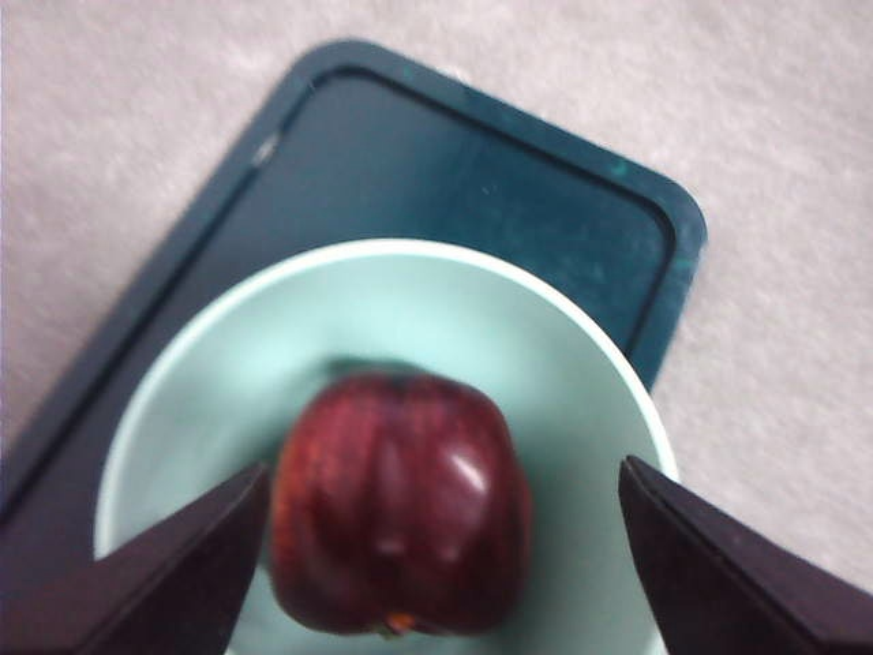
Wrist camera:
does the tool need to go right to center on the apple
True or false?
Answer: false
